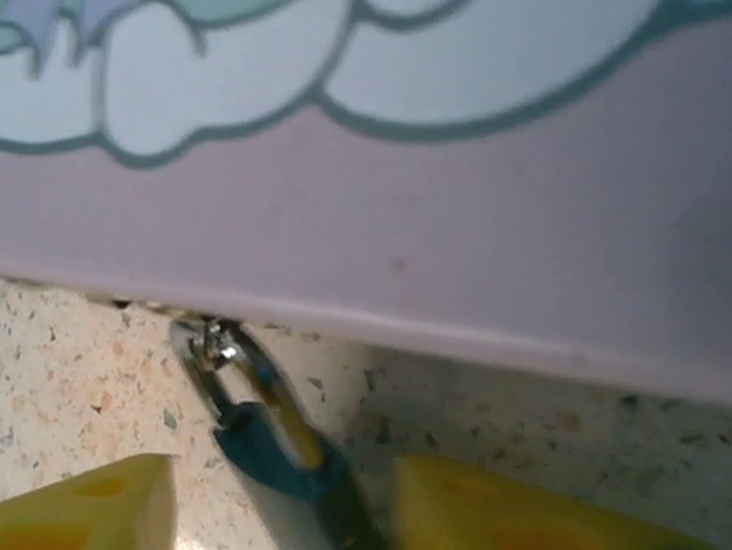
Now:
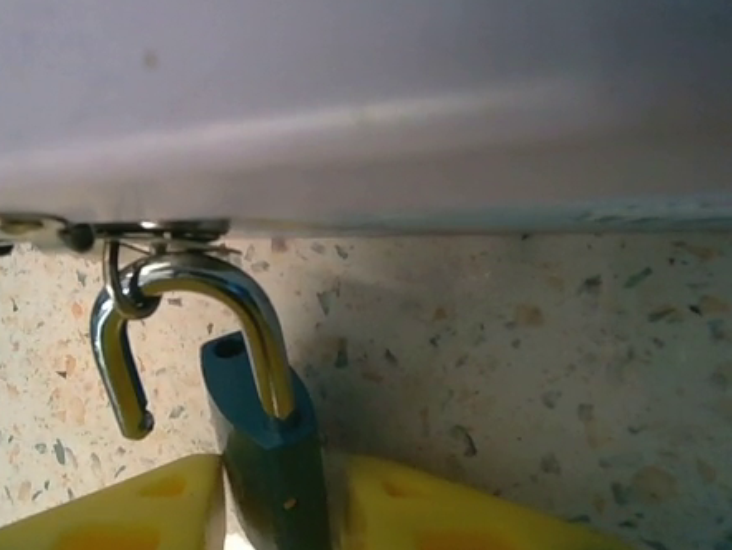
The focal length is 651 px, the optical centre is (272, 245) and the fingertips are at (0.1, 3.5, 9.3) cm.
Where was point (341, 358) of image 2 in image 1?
[383, 435]
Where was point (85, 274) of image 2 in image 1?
[130, 316]
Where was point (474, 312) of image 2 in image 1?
[516, 410]
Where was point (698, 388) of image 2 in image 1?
[720, 510]
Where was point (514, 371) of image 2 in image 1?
[548, 471]
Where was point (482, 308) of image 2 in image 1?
[525, 408]
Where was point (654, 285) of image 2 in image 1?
[688, 412]
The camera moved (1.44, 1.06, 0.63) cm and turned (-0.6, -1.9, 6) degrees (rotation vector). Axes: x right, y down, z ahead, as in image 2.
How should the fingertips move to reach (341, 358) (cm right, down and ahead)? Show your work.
In image 1: (383, 435)
Lens distortion: small
Corrected for the turn = (383, 435) rotated by (0.6, 1.9, -6) degrees = (424, 415)
Parallax in x = 424 - 341 = 83 px
Pixels from centre = 424 - 272 = 152 px
Depth = (focal length · move right - pixels from centre · move ahead) / parallax = (651 · 1.44 - 152 · 0.63) / 83 = (937.44 - 95.76) / 83 = 841.68 / 83 = 10.1 cm
Right of the camera = (x - centre x) · depth / focal length = (341 - 272) · 10.1 / 651 = 1.1 cm
Down from the camera = (y - centre y) · depth / focal length = (358 - 245) · 10.1 / 651 = 1.8 cm
Offset = (right, down, depth) - fingertips = (1.1, 1.8, 10.1) - (0.1, 3.5, 9.3) = (1.0, -1.7, 0.8) cm
Would the fingertips close on that exact spot? maybe
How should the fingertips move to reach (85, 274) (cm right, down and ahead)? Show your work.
In image 1: (130, 316)
Lens distortion: small
Corrected for the turn = (130, 316) rotated by (0.6, 1.9, -6) degrees = (160, 322)
Parallax in x = 160 - 85 = 75 px
Pixels from centre = 160 - 272 = -112 px
Depth = (focal length · move right - pixels from centre · move ahead) / parallax = (651 · 1.44 - (-112) · 0.63) / 75 = (937.44 - (-70.56)) / 75 = 1008 / 75 = 13.4 cm
Right of the camera = (x - centre x) · depth / focal length = (85 - 272) · 13.4 / 651 = -3.8 cm
Down from the camera = (y - centre y) · depth / focal length = (274 - 245) · 13.4 / 651 = 0.6 cm
Offset = (right, down, depth) - fingertips = (-3.8, 0.6, 13.4) - (0.1, 3.5, 9.3) = (-3.9, -2.9, 4.1) cm
Would the fingertips close on that exact spot? no
